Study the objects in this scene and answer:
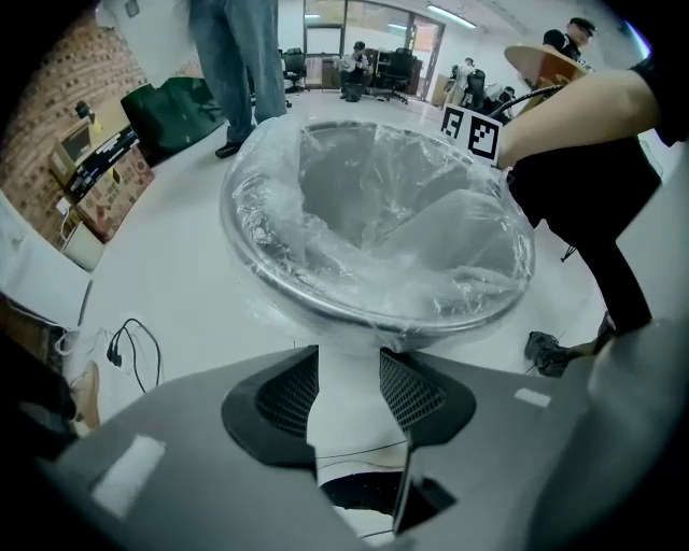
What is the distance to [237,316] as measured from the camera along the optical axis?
322 millimetres

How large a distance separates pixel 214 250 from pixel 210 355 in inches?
11.60

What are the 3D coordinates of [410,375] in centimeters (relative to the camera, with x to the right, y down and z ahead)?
(2.8, 4.6, 6.2)

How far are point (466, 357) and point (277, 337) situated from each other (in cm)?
42.7

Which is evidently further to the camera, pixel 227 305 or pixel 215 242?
pixel 215 242

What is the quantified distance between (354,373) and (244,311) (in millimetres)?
277

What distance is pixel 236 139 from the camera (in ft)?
2.188

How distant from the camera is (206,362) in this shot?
0.263 meters

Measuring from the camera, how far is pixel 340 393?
27.2 centimetres

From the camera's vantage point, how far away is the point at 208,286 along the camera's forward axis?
348 millimetres

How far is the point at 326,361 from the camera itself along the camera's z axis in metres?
0.301

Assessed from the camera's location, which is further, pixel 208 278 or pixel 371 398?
pixel 208 278

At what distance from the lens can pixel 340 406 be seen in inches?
10.16

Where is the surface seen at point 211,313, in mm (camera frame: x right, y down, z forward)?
(-328, 105, 318)

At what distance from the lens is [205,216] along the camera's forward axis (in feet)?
1.522

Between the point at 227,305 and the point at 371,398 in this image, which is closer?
the point at 371,398

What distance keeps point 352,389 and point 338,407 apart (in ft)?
0.148

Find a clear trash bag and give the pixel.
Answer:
(409, 205)
